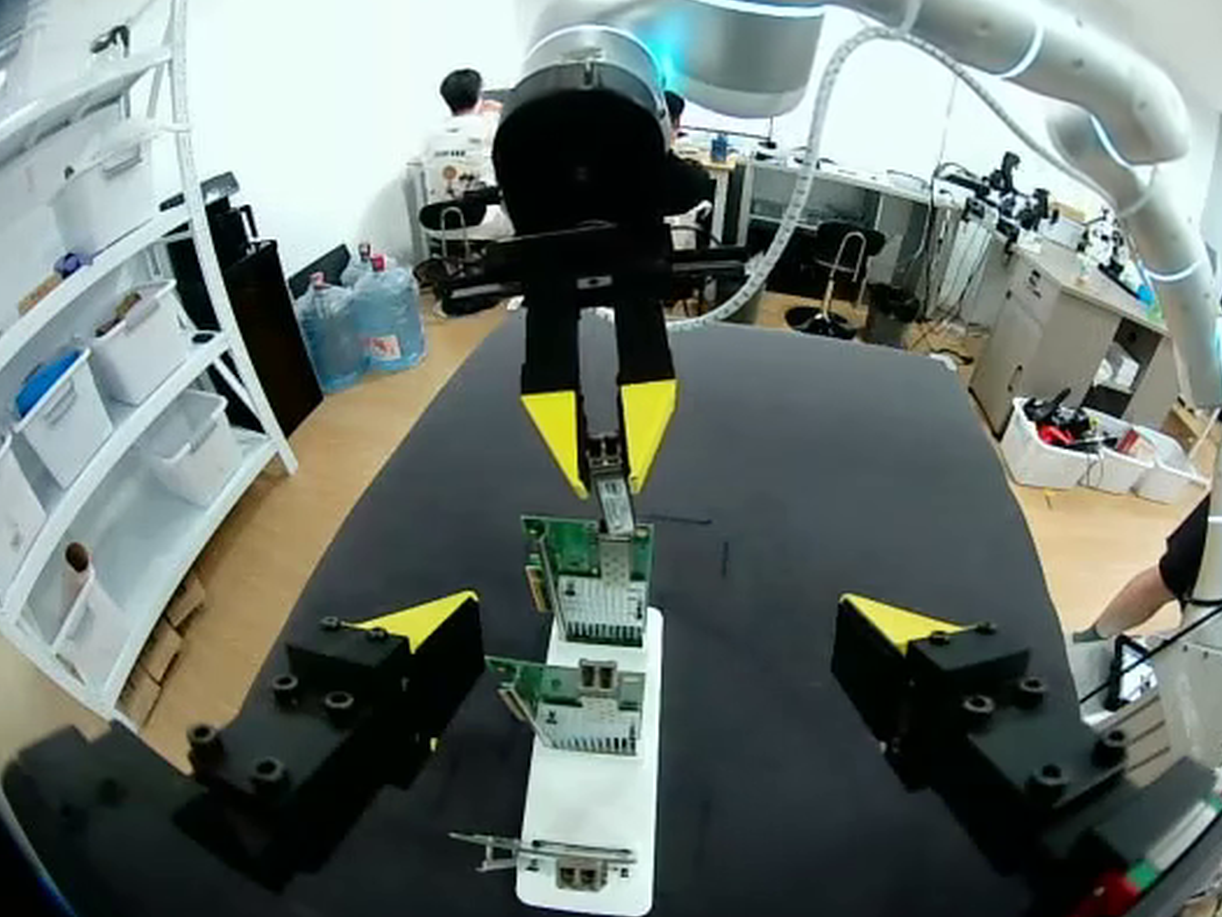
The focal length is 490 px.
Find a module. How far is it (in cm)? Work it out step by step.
Position in the image: (590, 576)
Edge pixels: (526, 575), (649, 587)
Size in the image = sqrt((649 - 526)^2 + (587 - 575)^2) = 124 px
True size ≈ 6.8 cm
Depth = focal length * true size / size in the image = 490 * 6.8 / 124 = 26.9 cm
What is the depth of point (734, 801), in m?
0.239
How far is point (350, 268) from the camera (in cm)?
180.7
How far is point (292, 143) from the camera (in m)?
1.439
